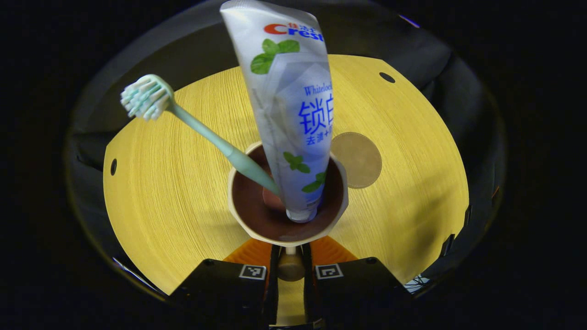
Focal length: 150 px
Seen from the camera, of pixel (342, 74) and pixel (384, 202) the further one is pixel (342, 74).
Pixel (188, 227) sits 20.4 cm from the camera.
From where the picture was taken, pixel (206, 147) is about 24.7 cm away.
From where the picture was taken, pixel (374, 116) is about 28.1 cm away.
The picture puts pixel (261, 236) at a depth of 9.0 cm.
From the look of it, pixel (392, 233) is 21.3 cm from the camera.
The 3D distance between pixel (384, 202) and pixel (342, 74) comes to 38.1 cm.
